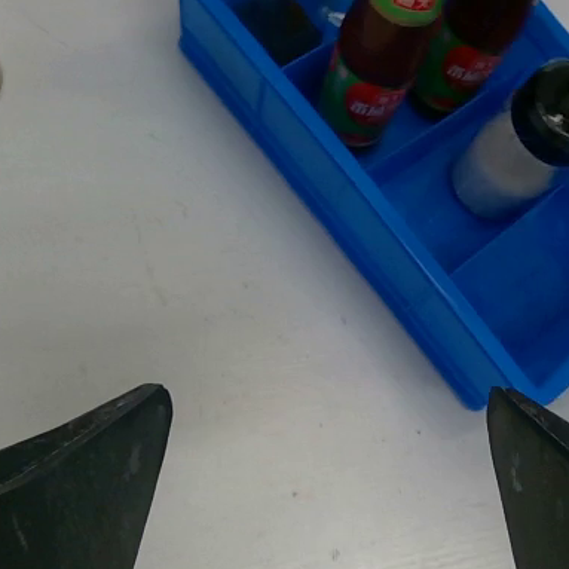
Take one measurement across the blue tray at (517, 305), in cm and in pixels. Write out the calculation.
True size ≈ 20.7 cm
Edges: (322, 220), (562, 29)
Size in pixels = √((562 − 322)² + (220 − 29)²) = 307 px
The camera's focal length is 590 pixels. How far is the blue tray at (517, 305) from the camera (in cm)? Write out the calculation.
Depth = focal length × true size ÷ size in pixels = 590 × 20.7 ÷ 307 = 39.8 cm
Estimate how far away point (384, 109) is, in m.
0.368
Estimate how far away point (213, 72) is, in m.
0.390
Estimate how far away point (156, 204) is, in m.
0.385
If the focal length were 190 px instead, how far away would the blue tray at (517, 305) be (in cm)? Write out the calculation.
Depth = focal length × true size ÷ size in pixels = 190 × 20.7 ÷ 307 = 12.8 cm
